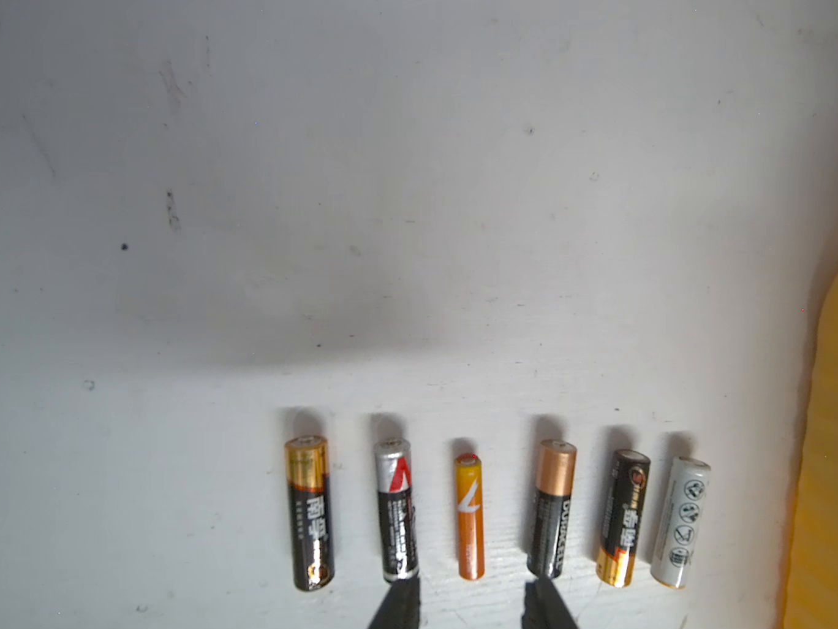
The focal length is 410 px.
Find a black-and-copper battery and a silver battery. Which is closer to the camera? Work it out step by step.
Black-and-copper battery: at (307, 461), depth ≈ 13.8 cm
Silver battery: at (683, 507), depth ≈ 16.3 cm
Compare the depths: 13.8 < 16.3
Closer to the camera: black-and-copper battery
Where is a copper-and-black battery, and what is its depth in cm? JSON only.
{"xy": [556, 453], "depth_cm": 15.3}
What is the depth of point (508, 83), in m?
0.143
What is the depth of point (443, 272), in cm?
14.9
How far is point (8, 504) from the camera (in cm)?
13.7
